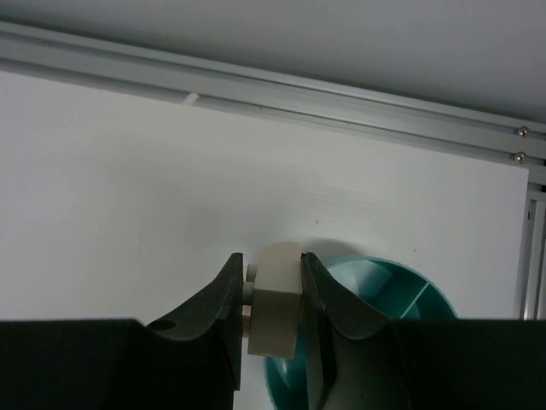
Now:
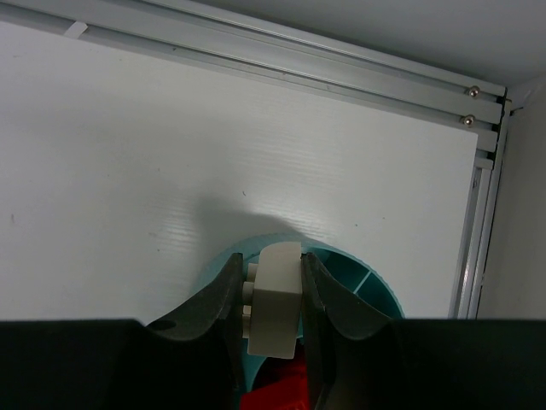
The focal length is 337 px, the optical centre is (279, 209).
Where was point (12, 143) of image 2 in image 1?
[144, 182]
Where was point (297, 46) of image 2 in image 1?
[359, 101]
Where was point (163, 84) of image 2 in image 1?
[253, 136]
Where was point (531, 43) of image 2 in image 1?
out of view
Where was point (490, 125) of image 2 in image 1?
[542, 161]
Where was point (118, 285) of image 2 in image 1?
hidden
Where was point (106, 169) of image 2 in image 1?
[209, 202]
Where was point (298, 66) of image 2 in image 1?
[360, 117]
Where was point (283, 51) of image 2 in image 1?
[348, 106]
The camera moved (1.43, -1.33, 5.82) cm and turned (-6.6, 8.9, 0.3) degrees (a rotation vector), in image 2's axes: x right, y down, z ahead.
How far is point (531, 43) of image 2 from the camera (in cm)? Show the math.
Match in image 1: out of view, so can't triangulate
Depth by eye ~ 29.2 cm
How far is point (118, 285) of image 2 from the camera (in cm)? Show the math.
Match in image 1: hidden, so can't triangulate
Depth by eye ~ 26.6 cm
